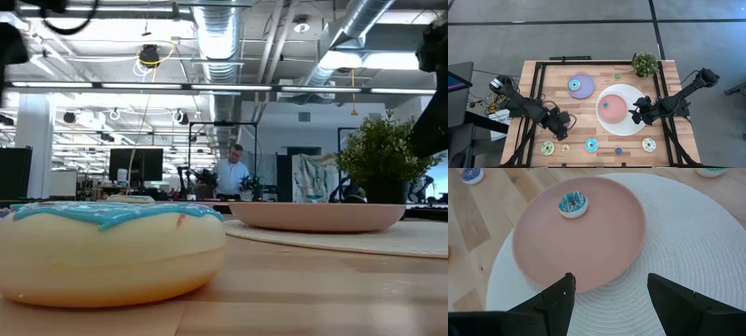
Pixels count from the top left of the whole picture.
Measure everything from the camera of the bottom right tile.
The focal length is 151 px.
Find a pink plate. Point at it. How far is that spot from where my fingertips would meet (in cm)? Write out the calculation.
Where the fingertips would meet: at (610, 279), depth ≈ 10.9 cm
Pink plate: at (602, 242), depth ≈ 22.2 cm
Ahead = object depth − fingertip depth = 22.2 − 10.9 = 11.3 cm
Right of the fingertips ≈ -0.2 cm
Down from the fingertips ≈ -3.4 cm
Total distance = √(ahead² + right² + down²) = √(11.3² + (-0.2)² + (-3.4)²) = 11.8 cm
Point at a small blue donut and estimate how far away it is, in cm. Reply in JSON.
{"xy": [573, 204], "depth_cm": 24.0}
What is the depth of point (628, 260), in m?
0.189
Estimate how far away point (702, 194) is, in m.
0.233
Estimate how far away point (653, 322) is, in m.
0.171
